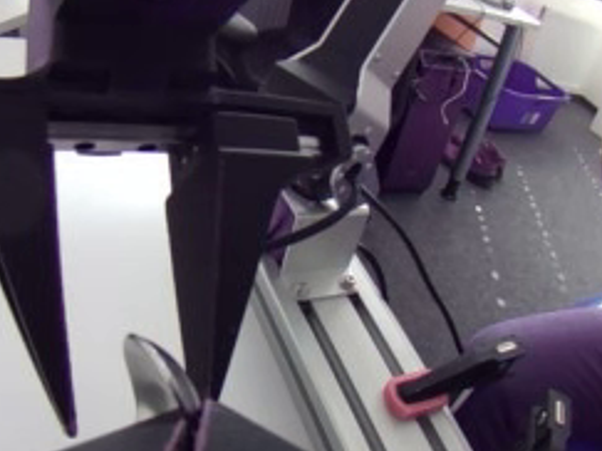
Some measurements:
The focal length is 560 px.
Measured from the camera, the spot at pixel <504, 137> is 263 cm away.
Along the camera's viewing axis, the spot at pixel <434, 226> is 188 cm out.
The camera sees the spot at pixel <474, 306> at a depth of 161 cm.
Comparing how far the spot at pixel <499, 216> and the spot at pixel <447, 60> are from the camera, the farther is the spot at pixel <499, 216>.
From the camera, the spot at pixel <442, 278> is more distant than the spot at pixel <164, 60> by 153 cm.
Taking depth into account, the spot at pixel <499, 216> and the spot at pixel <447, 60> are 70 cm apart.
